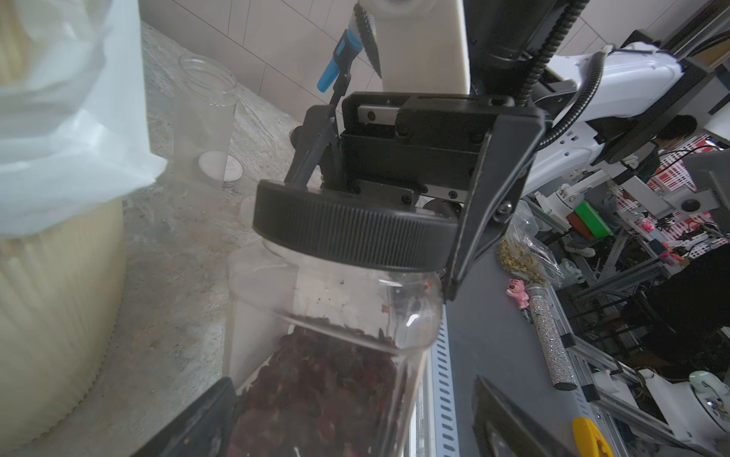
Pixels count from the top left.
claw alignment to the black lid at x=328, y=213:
0.01 metres to the left; 0.06 metres up
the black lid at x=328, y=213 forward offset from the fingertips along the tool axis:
0.01 metres
